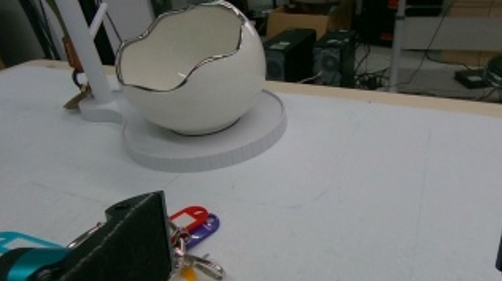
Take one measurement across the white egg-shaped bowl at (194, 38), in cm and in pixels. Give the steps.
Physical span ≈ 12.5 cm
Edge pixels: (130, 102), (260, 38)
Span in pixels = sqrt((260 - 130)^2 + (102 - 38)^2) = 145 px
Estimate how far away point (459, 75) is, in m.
2.048
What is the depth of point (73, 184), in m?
0.298
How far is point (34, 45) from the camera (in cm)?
185.3
